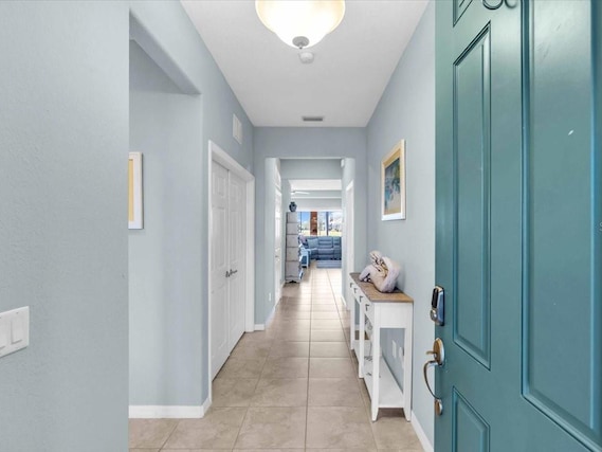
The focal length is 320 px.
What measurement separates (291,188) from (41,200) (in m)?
8.26

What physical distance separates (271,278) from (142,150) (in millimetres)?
2700

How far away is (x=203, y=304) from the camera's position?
7.70 ft

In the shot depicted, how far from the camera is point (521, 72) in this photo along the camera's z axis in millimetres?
612

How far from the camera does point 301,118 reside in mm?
3751

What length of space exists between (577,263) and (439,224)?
1.67 ft

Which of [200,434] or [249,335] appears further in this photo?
[249,335]

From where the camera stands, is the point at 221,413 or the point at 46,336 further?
the point at 221,413

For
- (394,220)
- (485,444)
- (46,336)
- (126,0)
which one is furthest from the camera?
(394,220)

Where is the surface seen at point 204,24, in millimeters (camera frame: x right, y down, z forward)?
(-618, -1300, 2076)

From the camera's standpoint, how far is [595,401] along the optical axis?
17.9 inches

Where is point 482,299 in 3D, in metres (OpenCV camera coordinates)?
(0.44, 0.18, 0.75)

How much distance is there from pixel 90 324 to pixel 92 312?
0.04 meters

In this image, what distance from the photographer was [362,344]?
271 centimetres

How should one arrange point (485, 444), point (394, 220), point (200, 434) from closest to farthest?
point (485, 444), point (200, 434), point (394, 220)

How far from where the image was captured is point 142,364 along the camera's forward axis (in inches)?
91.9

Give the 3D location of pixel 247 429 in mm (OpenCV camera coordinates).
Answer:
(-360, 1372, 2157)

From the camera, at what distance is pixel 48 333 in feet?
3.19

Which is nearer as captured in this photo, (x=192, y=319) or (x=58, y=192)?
(x=58, y=192)

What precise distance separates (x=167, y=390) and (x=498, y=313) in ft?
7.74

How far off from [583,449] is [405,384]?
188 centimetres

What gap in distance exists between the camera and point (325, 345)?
12.0 ft

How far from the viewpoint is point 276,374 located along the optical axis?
2940 millimetres
